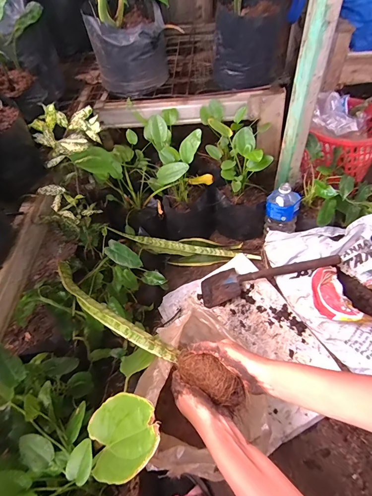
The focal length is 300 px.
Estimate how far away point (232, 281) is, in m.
0.822
